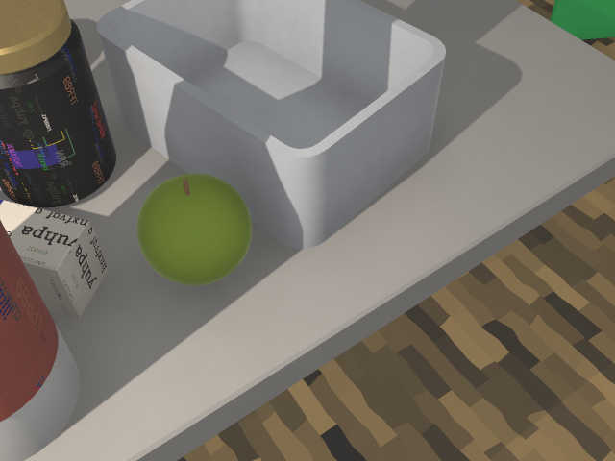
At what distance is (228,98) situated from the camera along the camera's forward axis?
49.6 centimetres

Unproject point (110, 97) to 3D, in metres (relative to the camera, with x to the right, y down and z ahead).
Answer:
(-0.141, -0.096, 0.502)

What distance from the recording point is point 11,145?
1.269 ft

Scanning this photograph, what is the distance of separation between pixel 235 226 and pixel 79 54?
5.08 inches

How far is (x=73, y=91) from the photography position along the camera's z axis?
0.383 m

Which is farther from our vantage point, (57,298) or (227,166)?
(227,166)

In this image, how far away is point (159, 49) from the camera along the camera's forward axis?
48.0 cm

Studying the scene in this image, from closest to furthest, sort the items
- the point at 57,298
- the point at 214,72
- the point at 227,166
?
the point at 57,298, the point at 227,166, the point at 214,72

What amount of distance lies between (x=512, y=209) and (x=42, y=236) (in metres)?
0.273

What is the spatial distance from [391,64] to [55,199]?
22.6cm

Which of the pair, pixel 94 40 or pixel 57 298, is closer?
pixel 57 298

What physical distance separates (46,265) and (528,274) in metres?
1.071

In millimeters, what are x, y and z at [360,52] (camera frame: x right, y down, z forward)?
(35, -118, 464)

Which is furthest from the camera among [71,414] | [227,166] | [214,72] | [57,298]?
[214,72]

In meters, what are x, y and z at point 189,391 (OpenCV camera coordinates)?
(-0.060, 0.082, 0.354)

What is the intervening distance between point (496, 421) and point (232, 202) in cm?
85.9

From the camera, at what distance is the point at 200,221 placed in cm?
35.6

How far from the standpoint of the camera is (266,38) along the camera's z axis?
529 mm

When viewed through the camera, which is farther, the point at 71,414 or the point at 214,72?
the point at 214,72

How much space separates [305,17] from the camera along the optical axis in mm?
483

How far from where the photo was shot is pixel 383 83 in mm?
466

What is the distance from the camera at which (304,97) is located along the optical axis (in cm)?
49.6

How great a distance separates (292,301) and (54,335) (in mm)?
128
